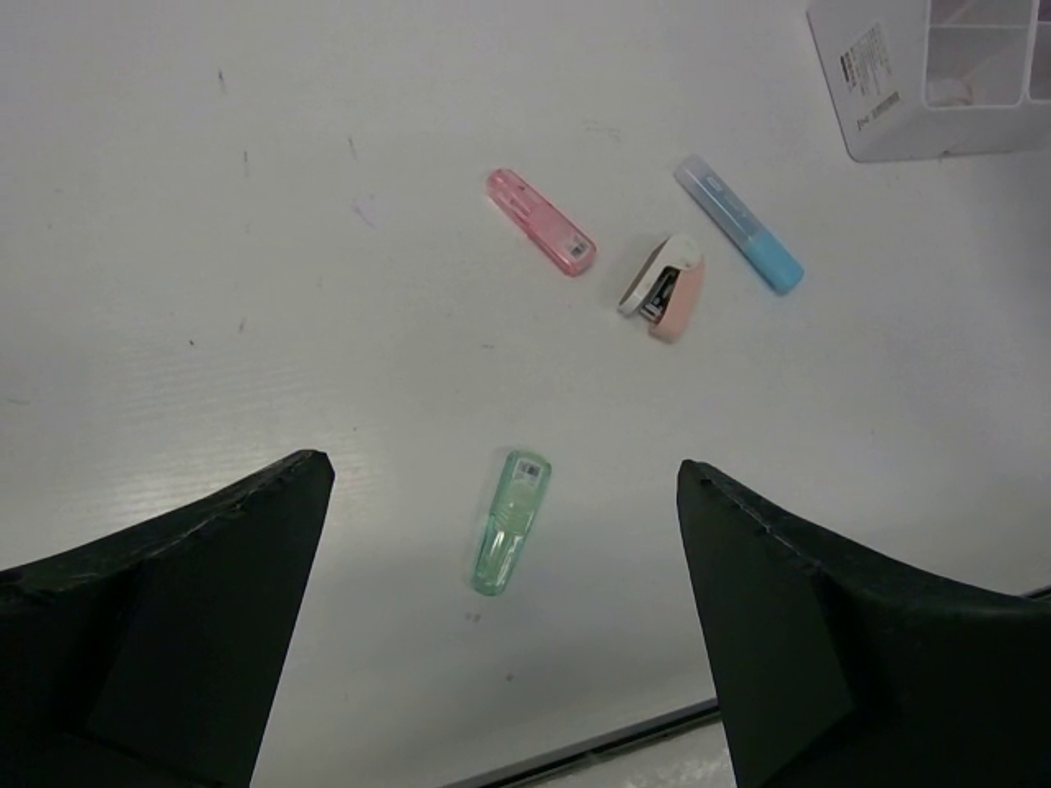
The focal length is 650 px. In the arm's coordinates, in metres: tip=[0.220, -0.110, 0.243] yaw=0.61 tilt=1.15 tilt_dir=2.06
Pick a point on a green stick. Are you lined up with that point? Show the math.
Green stick: at (513, 522)
Spot straight below the gripper: (409, 524)
Offset right in the picture: about 0.058 m
Offset up in the picture: about 0.002 m
Picture right, in the arm's axes = (cos(yaw), sin(yaw)) = (cos(0.61), sin(0.61)) = (0.820, 0.573)
Picture up, in the arm's axes = (-sin(yaw), cos(yaw)) = (-0.573, 0.820)
Move = offset right * picture right + offset up * picture up = 0.058 * (0.820, 0.573) + 0.002 * (-0.573, 0.820) = (0.046, 0.035) m
Goal = tip + move = (0.220, -0.110) + (0.046, 0.035) = (0.266, -0.075) m
Distance to move = sqrt(0.046^2 + 0.035^2) = 0.058 m
Lined up (within 0.02 m)? 0.058 >= 0.02, so no
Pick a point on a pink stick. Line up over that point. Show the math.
Pink stick: at (541, 220)
Spot straight below the gripper: (409, 524)
Offset right in the picture: about 0.071 m
Offset up in the picture: about 0.192 m
Picture right, in the arm's axes = (cos(yaw), sin(yaw)) = (cos(0.61), sin(0.61)) = (0.820, 0.573)
Picture up, in the arm's axes = (-sin(yaw), cos(yaw)) = (-0.573, 0.820)
Move = offset right * picture right + offset up * picture up = 0.071 * (0.820, 0.573) + 0.192 * (-0.573, 0.820) = (-0.052, 0.198) m
Goal = tip + move = (0.220, -0.110) + (-0.052, 0.198) = (0.168, 0.088) m
Distance to move = sqrt((-0.052)^2 + 0.198^2) = 0.205 m
Lined up before moving (within 0.02 m)? 0.205 >= 0.02, so no
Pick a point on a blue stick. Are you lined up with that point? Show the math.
Blue stick: at (757, 247)
Spot straight below the gripper: (409, 524)
Offset right in the picture: about 0.228 m
Offset up in the picture: about 0.195 m
Picture right, in the arm's axes = (cos(yaw), sin(yaw)) = (cos(0.61), sin(0.61)) = (0.820, 0.573)
Picture up, in the arm's axes = (-sin(yaw), cos(yaw)) = (-0.573, 0.820)
Move = offset right * picture right + offset up * picture up = 0.228 * (0.820, 0.573) + 0.195 * (-0.573, 0.820) = (0.075, 0.291) m
Goal = tip + move = (0.220, -0.110) + (0.075, 0.291) = (0.295, 0.181) m
Distance to move = sqrt(0.075^2 + 0.291^2) = 0.301 m
Lined up (within 0.02 m)? 0.301 >= 0.02, so no
